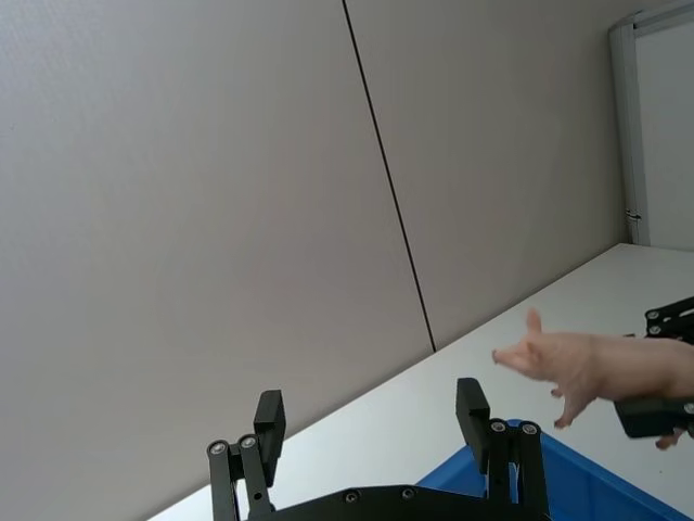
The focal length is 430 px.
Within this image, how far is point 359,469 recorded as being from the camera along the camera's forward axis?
44.7 centimetres

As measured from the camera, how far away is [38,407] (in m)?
0.414

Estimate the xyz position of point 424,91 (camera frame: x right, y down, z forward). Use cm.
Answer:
(9.7, -20.7, 54.4)

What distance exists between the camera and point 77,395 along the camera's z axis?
0.428 m

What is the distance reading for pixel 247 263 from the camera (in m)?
0.481

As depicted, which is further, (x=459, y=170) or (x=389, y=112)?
(x=459, y=170)

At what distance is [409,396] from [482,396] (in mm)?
382

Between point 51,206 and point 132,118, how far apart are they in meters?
0.111

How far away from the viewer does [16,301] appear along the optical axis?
15.47 inches

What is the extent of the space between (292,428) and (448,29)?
1.778 ft

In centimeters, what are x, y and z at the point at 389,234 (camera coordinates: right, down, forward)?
(5.3, -2.5, 55.6)

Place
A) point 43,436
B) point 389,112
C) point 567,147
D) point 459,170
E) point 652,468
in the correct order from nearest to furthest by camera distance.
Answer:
point 652,468, point 43,436, point 389,112, point 459,170, point 567,147

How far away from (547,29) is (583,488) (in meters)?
0.592

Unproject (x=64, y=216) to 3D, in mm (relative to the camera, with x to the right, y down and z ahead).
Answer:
(-267, -36, 398)

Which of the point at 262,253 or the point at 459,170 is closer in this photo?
the point at 262,253

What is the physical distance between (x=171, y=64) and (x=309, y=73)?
144mm

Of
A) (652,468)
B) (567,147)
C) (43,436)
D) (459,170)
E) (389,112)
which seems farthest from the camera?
(567,147)

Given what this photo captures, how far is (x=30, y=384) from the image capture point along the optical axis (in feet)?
1.340

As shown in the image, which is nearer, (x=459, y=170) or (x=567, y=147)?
(x=459, y=170)

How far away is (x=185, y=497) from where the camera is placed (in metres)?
0.488

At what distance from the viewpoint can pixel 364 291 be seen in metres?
0.553

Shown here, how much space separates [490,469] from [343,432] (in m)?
0.386

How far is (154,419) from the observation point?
46.4cm
